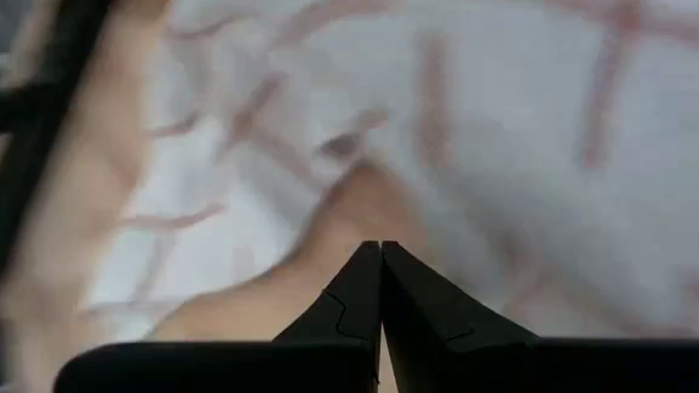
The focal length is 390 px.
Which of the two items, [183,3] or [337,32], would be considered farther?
[183,3]

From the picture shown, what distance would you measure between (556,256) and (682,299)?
35 mm

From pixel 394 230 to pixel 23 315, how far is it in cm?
36.1

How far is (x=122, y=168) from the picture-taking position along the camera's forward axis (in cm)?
28.7

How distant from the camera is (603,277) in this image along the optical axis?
127mm

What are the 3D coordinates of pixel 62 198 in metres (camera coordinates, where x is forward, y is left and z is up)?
(0.332, 0.246, -0.002)

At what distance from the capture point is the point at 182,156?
252 millimetres

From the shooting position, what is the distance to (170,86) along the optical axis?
27.0cm

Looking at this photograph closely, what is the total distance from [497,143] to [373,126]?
56 millimetres

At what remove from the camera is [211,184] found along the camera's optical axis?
23.3 cm

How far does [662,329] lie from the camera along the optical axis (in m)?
0.118

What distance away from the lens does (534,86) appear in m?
0.144

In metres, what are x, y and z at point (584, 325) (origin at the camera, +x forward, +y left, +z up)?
(0.127, -0.076, -0.042)

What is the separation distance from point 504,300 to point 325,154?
0.338 feet

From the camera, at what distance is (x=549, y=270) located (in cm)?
13.5

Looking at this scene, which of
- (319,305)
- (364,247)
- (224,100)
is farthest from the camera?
(224,100)

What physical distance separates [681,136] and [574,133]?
2.9 cm

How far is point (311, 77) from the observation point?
0.201 metres

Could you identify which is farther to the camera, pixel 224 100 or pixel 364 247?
pixel 224 100

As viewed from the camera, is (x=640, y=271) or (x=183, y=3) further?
(x=183, y=3)

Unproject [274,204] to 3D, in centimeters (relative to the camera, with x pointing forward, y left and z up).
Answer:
(20.3, 3.9, -0.4)

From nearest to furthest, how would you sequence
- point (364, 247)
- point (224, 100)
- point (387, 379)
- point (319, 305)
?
point (319, 305) < point (364, 247) < point (387, 379) < point (224, 100)

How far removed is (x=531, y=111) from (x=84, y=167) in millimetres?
335
